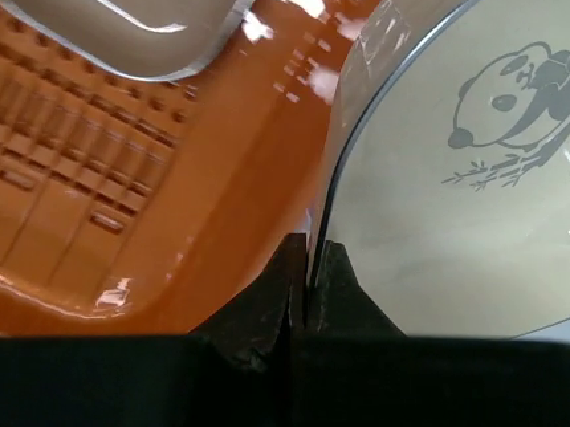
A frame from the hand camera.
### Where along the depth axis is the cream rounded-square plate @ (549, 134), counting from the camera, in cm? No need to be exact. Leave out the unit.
16

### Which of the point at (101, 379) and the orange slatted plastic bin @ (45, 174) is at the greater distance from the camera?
orange slatted plastic bin @ (45, 174)

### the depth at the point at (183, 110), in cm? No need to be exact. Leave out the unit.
36

